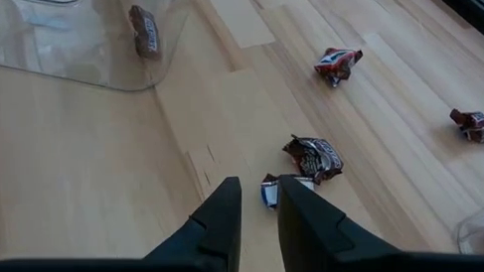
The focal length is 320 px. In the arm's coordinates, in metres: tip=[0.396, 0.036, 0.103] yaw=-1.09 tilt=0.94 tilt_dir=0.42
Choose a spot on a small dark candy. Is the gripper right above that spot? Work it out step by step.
Small dark candy: at (480, 130)
Going straight down, the gripper lands at: (221, 261)
Gap right in the picture ≈ 0.213 m
Gap up in the picture ≈ 0.103 m
Picture right, in the arm's axes = (cos(yaw), sin(yaw)) = (cos(-1.09), sin(-1.09)) = (0.462, -0.887)
Picture up, in the arm's axes = (-sin(yaw), cos(yaw)) = (0.887, 0.462)
Move = gap right × picture right + gap up × picture up = 0.213 × (0.462, -0.887) + 0.103 × (0.887, 0.462) = (0.190, -0.141) m
New position = tip + move = (0.396, 0.036) + (0.190, -0.141) = (0.586, -0.105) m
Length of the move = √(0.190² + (-0.141)²) = 0.237 m
Lined up (within 0.02 m)? 0.237 ≥ 0.02, so no
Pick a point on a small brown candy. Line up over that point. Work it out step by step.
Small brown candy: at (142, 20)
Going straight down, the gripper lands at: (221, 261)
Gap right in the picture ≈ -0.073 m
Gap up in the picture ≈ 0.194 m
Picture right, in the arm's axes = (cos(yaw), sin(yaw)) = (cos(-1.09), sin(-1.09)) = (0.462, -0.887)
Picture up, in the arm's axes = (-sin(yaw), cos(yaw)) = (0.887, 0.462)
Move = gap right × picture right + gap up × picture up = -0.073 × (0.462, -0.887) + 0.194 × (0.887, 0.462) = (0.138, 0.154) m
New position = tip + move = (0.396, 0.036) + (0.138, 0.154) = (0.534, 0.190) m
Length of the move = √(0.138² + 0.154²) = 0.207 m
Lined up already (within 0.02 m)? 0.207 ≥ 0.02, so no
